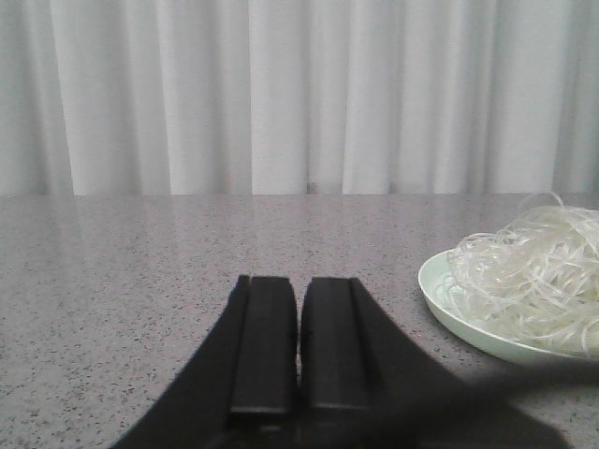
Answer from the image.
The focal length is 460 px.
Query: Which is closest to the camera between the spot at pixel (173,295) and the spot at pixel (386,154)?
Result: spot at pixel (173,295)
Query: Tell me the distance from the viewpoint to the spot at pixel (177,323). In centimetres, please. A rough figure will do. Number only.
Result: 34
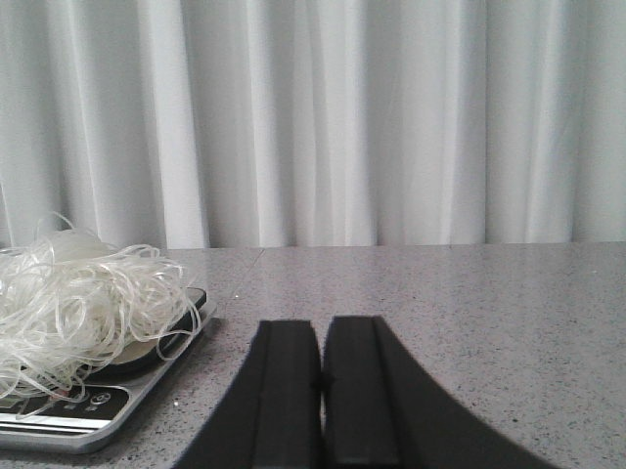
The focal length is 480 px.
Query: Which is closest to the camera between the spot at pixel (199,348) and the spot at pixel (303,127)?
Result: spot at pixel (199,348)
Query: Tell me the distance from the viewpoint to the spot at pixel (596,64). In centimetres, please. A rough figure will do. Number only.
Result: 66
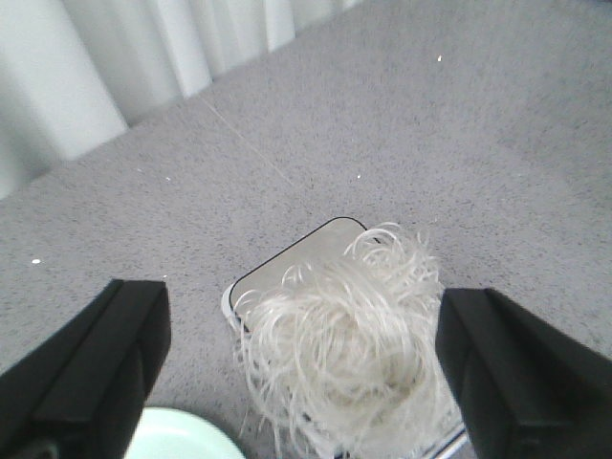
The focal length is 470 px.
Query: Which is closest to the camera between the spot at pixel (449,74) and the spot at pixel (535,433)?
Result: spot at pixel (535,433)
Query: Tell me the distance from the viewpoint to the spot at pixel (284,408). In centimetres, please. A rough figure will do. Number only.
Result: 36
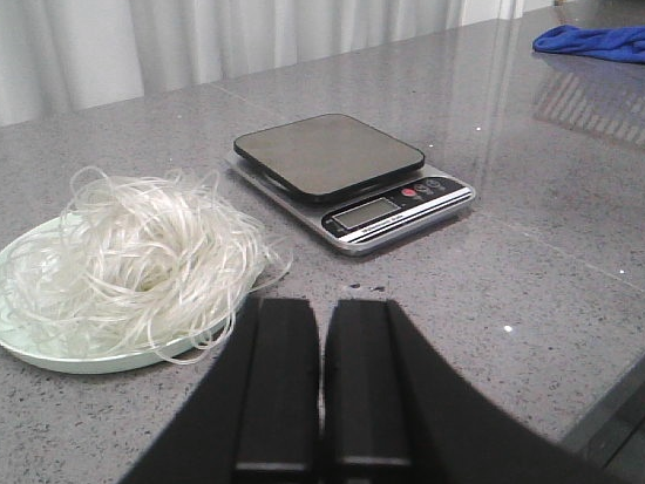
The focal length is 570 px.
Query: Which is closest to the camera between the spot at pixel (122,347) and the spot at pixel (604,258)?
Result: spot at pixel (122,347)
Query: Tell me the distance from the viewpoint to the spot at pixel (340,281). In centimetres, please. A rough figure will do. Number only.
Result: 41
